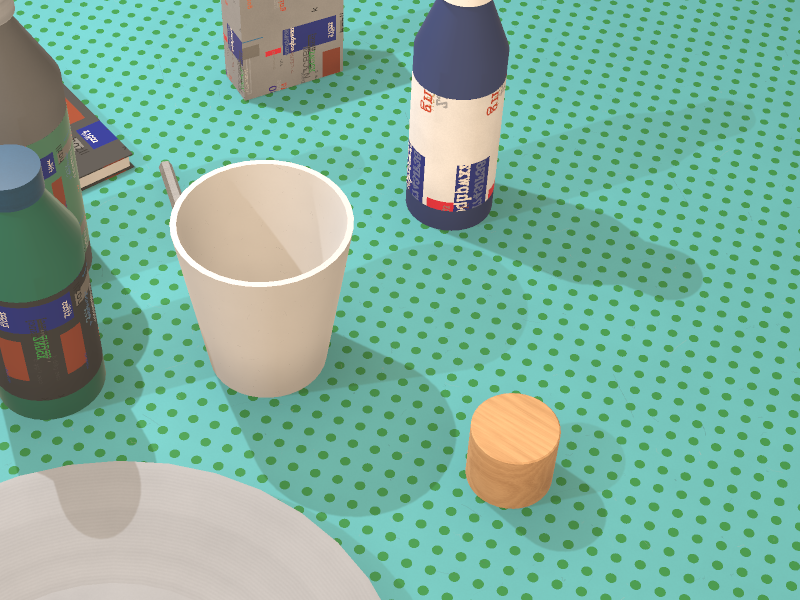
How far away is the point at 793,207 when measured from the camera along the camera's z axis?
2.723 feet

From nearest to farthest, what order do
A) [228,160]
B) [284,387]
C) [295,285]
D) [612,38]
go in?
[295,285] < [284,387] < [228,160] < [612,38]

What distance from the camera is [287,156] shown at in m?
0.84

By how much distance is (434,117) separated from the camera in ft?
2.46

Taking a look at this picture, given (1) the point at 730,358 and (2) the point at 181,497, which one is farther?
(1) the point at 730,358

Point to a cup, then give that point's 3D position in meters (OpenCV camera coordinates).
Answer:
(264, 244), at (-0.069, -0.028, 0.729)

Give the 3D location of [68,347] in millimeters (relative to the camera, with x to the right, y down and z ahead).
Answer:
(-157, 22, 675)

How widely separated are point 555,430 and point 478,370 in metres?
0.08

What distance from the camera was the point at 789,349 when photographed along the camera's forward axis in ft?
2.47

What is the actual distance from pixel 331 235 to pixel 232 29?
20.9 cm

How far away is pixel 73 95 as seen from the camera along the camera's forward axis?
86.0 cm

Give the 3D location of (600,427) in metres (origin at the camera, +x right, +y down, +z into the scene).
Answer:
(0.100, 0.064, 0.714)

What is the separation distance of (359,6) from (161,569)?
0.45 metres

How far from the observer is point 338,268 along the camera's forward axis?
666 millimetres

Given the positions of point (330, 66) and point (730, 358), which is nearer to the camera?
point (730, 358)

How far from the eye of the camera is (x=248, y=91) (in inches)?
34.40

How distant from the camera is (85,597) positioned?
2.076 ft

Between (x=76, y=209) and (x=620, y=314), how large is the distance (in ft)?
0.96
